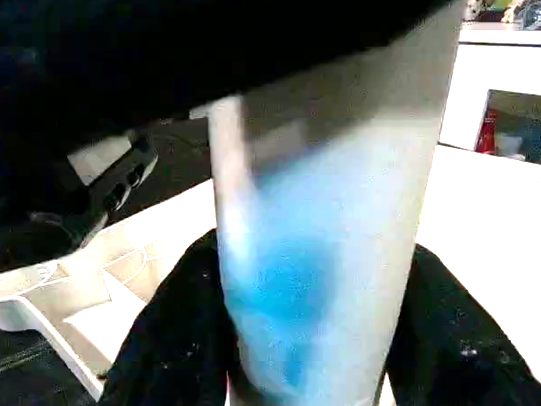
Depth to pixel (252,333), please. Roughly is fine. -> 0.07 m.
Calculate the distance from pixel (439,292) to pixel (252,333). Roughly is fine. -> 0.04 m.
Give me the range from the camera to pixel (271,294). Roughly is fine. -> 0.07 m.
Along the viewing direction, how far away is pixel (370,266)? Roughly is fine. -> 0.06 m.
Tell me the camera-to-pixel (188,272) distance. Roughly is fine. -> 0.08 m.
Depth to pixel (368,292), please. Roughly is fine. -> 0.07 m.
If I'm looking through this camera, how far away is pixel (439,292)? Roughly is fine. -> 0.07 m.
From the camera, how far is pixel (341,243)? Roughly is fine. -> 0.06 m.
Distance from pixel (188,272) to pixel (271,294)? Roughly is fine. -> 0.02 m.
